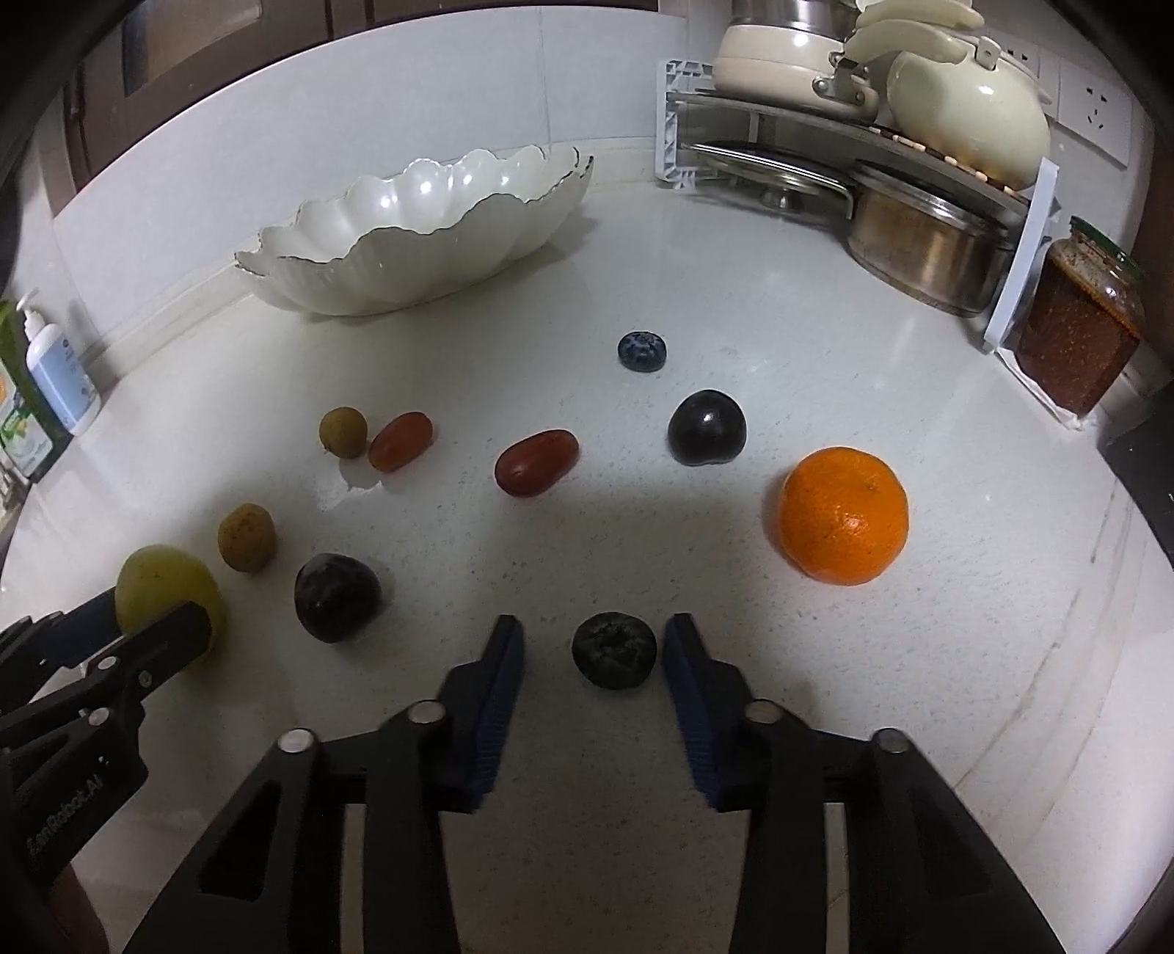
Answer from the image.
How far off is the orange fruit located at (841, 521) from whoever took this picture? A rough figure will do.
5 inches.
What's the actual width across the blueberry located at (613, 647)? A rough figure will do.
1 inch.
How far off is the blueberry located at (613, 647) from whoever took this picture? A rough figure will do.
5 inches.
